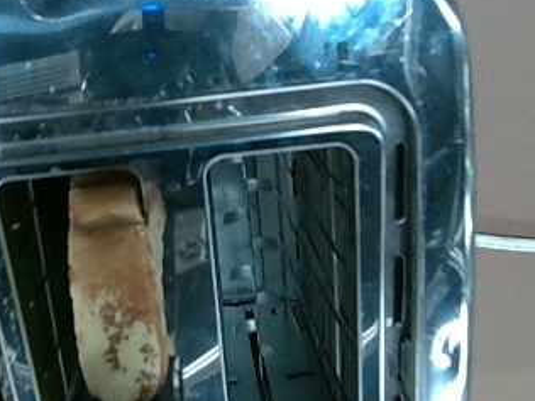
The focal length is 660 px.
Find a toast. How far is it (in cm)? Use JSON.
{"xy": [119, 305], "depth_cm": 13.5}
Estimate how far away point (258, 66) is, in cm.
14.8
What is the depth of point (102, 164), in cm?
15.6
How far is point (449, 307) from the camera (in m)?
0.17
